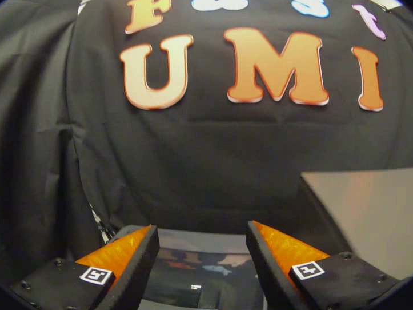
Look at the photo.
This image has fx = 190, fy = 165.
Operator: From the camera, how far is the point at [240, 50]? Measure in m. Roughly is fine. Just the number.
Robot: 0.54
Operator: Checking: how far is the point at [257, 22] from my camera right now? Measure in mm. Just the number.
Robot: 501
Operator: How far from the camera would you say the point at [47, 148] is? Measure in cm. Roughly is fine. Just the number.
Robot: 53
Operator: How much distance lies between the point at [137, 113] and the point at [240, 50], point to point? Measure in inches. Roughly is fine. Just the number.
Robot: 18
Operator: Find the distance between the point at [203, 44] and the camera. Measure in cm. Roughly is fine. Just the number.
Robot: 56
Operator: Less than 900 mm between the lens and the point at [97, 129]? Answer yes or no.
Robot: yes
